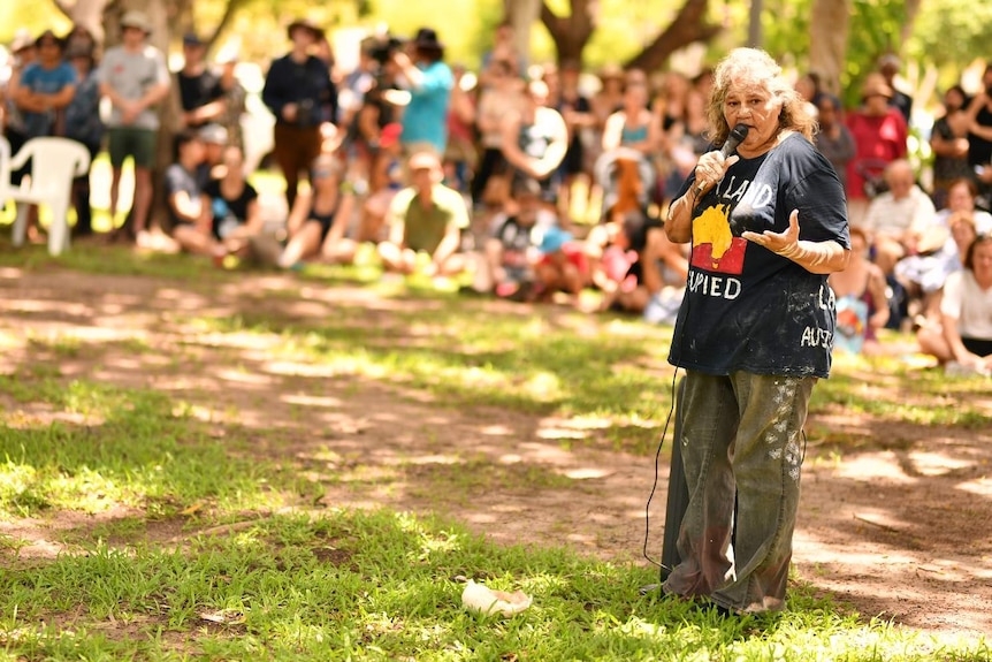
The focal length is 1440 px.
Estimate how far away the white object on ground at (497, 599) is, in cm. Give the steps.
Endpoints: (461, 593), (528, 608)
Physical span ~ 23.5 cm
Span in pixels = sqrt((528 - 461)**2 + (608 - 593)**2) = 69 px
Depth = focal length * physical span / span in pixels = 1440 * 23.5 / 69 = 490.4 cm
